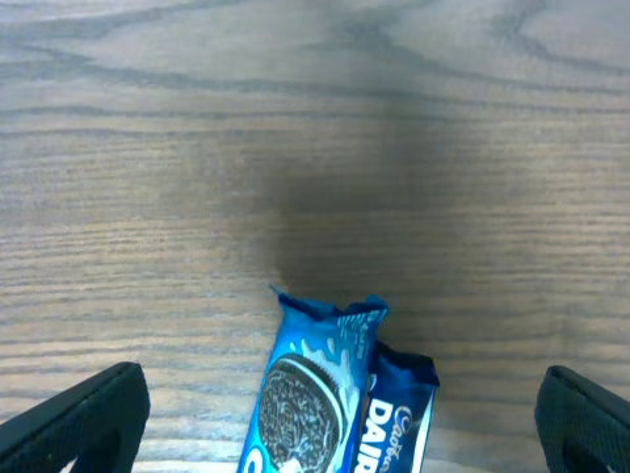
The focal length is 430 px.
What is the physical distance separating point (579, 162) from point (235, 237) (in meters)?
0.195

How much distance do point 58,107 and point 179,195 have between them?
0.313 ft

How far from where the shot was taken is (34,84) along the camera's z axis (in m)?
0.264

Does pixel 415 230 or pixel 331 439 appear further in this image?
pixel 415 230

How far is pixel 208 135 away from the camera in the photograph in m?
0.248

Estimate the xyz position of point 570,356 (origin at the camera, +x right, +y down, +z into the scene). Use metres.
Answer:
(0.128, 0.060, 0.205)

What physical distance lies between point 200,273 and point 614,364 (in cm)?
21.6

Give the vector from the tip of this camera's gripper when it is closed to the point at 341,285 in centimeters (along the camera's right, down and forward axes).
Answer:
(1.0, -0.8, 12.7)

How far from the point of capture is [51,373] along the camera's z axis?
0.222m

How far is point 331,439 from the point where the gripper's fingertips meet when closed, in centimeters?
8.6

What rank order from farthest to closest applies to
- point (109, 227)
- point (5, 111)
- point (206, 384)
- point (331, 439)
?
point (5, 111) → point (109, 227) → point (206, 384) → point (331, 439)

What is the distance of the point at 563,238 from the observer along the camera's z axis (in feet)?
0.720

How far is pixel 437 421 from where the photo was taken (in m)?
0.203

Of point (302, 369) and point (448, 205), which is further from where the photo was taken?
point (448, 205)

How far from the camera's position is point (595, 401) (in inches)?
2.87

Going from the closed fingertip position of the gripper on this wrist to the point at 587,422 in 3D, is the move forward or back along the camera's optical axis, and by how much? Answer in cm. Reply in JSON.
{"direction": "back", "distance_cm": 2.1}

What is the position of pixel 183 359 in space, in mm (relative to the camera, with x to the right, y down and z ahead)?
(-66, 62, 219)

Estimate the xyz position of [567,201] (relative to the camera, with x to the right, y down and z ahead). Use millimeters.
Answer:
(138, -19, 224)

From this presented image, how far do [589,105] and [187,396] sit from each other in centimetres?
27.2

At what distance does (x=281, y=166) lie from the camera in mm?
240

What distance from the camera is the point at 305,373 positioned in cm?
17.2

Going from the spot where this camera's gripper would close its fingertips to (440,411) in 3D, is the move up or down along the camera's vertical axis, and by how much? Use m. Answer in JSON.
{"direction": "down", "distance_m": 0.052}

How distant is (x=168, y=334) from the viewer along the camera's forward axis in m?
0.222

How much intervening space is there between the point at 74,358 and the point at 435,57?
25.9cm

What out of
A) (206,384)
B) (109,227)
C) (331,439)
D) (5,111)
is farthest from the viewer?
(5,111)

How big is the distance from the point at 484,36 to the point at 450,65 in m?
0.030

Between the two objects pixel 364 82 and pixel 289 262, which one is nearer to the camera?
pixel 289 262
